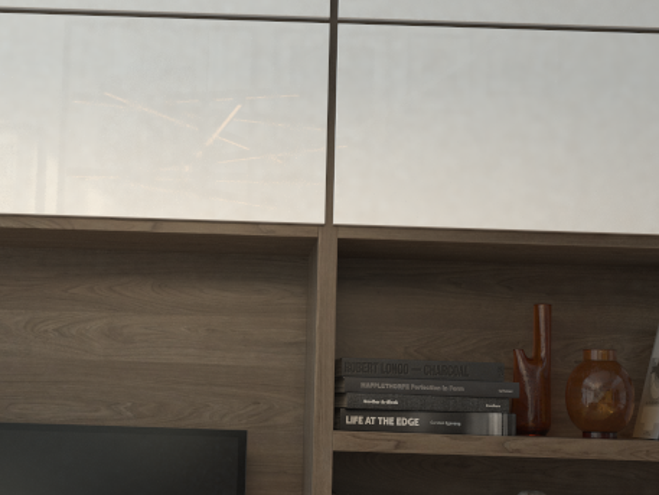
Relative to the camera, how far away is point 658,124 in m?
2.45

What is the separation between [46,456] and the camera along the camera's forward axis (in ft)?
8.12

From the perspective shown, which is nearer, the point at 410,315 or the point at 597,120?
the point at 597,120

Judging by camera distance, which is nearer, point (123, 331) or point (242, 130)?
point (242, 130)

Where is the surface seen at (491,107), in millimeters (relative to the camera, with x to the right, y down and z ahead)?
(300, -261, 2431)

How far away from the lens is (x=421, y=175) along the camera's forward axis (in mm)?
2404

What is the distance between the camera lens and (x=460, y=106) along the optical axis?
2.43m

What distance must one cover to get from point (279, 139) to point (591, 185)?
23.2 inches

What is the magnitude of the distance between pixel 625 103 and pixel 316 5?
61cm

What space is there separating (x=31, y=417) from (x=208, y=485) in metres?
0.42

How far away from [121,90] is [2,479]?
80 centimetres

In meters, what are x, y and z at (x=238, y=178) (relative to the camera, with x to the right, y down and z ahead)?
(-0.17, -0.13, 2.38)

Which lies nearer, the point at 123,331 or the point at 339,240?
the point at 339,240

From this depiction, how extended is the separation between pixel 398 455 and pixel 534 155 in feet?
2.27

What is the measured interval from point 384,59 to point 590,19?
1.31ft

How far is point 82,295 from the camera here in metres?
2.66

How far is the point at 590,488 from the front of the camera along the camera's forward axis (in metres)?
2.69

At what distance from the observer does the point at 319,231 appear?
7.86 feet

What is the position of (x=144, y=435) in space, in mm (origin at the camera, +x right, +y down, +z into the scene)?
(-364, 370, 2498)

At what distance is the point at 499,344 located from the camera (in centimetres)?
271

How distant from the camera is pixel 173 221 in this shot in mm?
2375
